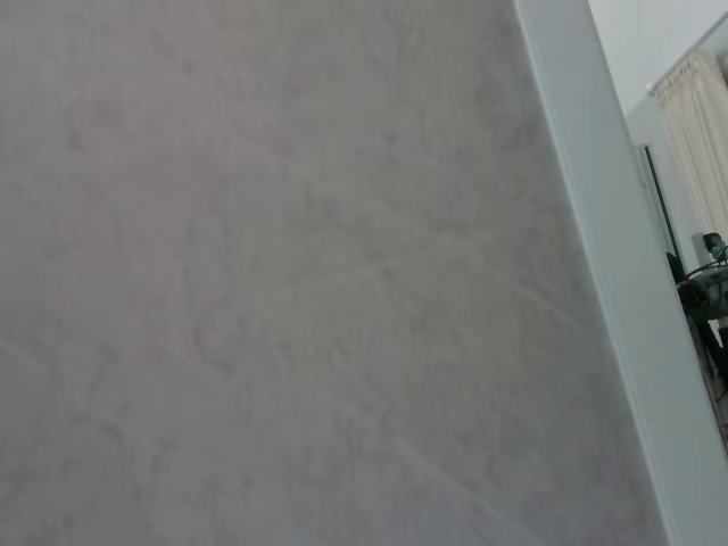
Q1. How far does pixel x=336, y=303 lie from the point of view of this shot, in inches? Just the number.
A1. 21.5

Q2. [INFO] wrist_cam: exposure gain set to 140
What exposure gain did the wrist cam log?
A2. 140

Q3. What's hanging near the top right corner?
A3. It's a cream-coloured curtain hanging in folds.

Q4. I want to know how far pixel x=504, y=275 is from the camera. (in inches) Just the number.
A4. 21.4

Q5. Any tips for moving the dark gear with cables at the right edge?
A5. Check where the cables run first and avoid pulling or snagging them.

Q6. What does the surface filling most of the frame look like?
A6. Flat, grey and scuffed with faint streaks

Q7. Give an estimate of the distance between the point @ x=284, y=274 and pixel x=336, y=303. (in inches) Just the number.
A7. 1.9

Q8. How much distance separates the camera from the point @ x=284, y=274, in inches? Just the number.
A8. 21.8

